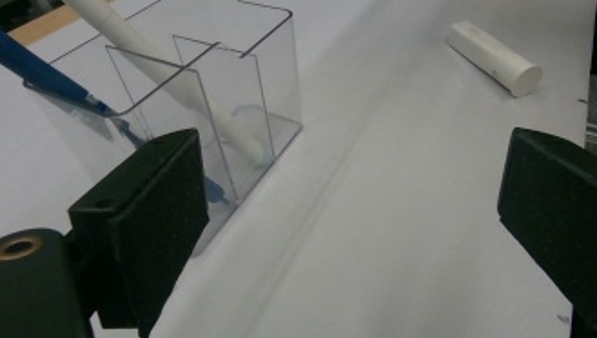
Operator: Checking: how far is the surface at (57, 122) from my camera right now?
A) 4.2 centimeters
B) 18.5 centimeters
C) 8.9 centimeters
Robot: B
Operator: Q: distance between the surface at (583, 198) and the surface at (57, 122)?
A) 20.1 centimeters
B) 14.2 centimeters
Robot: A
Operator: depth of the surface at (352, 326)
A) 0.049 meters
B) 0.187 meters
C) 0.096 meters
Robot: B
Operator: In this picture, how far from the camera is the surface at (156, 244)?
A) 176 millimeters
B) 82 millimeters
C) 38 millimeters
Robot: B
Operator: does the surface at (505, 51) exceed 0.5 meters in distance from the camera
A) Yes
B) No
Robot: B
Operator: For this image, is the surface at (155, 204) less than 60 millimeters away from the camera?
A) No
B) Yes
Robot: A
